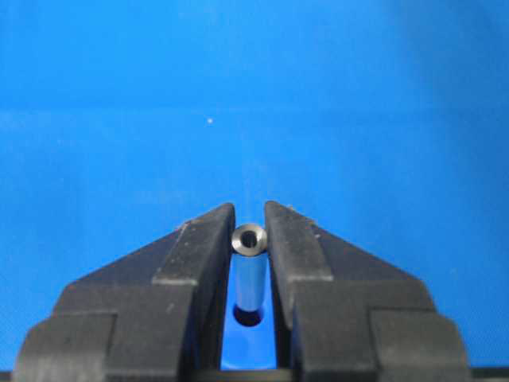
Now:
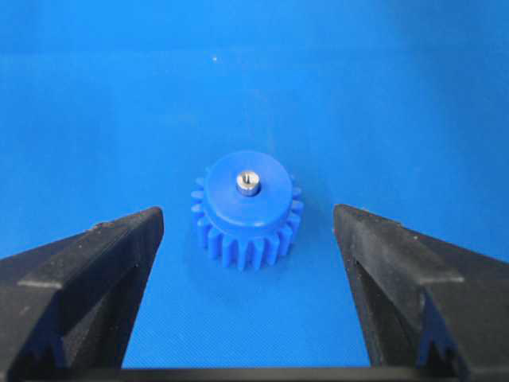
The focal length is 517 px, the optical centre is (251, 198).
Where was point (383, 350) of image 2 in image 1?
on the gripper
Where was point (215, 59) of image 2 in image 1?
[209, 121]
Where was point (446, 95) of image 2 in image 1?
[484, 171]
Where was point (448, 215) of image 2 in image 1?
[492, 332]
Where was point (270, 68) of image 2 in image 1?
[274, 133]
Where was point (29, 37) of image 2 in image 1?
out of view
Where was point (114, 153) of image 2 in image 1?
[80, 245]
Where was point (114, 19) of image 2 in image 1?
[90, 66]
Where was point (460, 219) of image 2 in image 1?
[507, 338]
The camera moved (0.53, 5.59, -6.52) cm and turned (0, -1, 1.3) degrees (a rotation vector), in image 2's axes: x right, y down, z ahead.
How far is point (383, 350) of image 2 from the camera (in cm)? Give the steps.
Match in image 1: it moves with the camera, so can't triangulate
Estimated depth ~ 12.2 cm
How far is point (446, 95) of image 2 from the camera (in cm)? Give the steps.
Match in image 1: (484, 171)
Lens distortion: small
Without the rotation = (484, 171) rotated by (0, 1, -1.3) degrees = (494, 165)
Parallax in y = 165 - 95 = 70 px
Pixels from centre = 165 - 198 = -33 px
Depth = (focal length * move down - pixels from centre * move ahead) / parallax = (517 * 5.59 - (-33) * (-6.52)) / 70 = (2890.03 - 215.16) / 70 = 2674.87 / 70 = 38.2 cm
